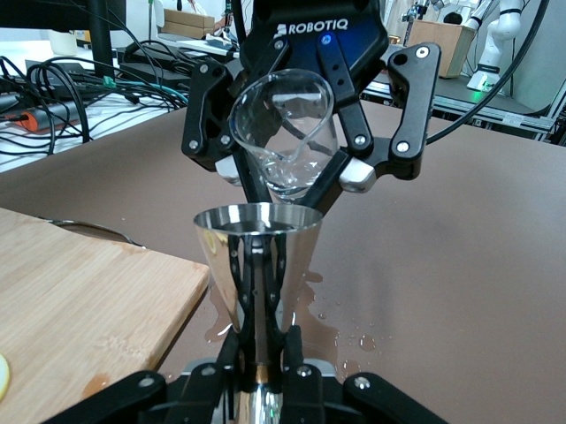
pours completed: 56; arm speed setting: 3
The steel cone-shaped jigger at (257, 257) is less than 7.7 in from camera, true? True or false?
Answer:
True.
What distance separates the surface at (141, 338) from the camera? Roughly is fine.
Answer:
The surface at (141, 338) sits 9 in from the camera.
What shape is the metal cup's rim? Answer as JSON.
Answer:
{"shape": "round"}
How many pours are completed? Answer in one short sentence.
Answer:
56 pours are completed.
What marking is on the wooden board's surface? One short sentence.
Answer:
The board has a pale wood grain running across it.
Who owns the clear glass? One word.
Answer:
Unknown
Which is farther from the spot the photo was taken from, the surface at (111, 154) or the surface at (65, 374)?
Answer:
Between the surface at (111, 154) and the surface at (65, 374), the more distant from the lens is the surface at (111, 154).
Estimate the distance from the camera to the surface at (409, 74). Roughly is fine.
Answer:
Seen from the camera, the surface at (409, 74) lies at a depth of 8 in.
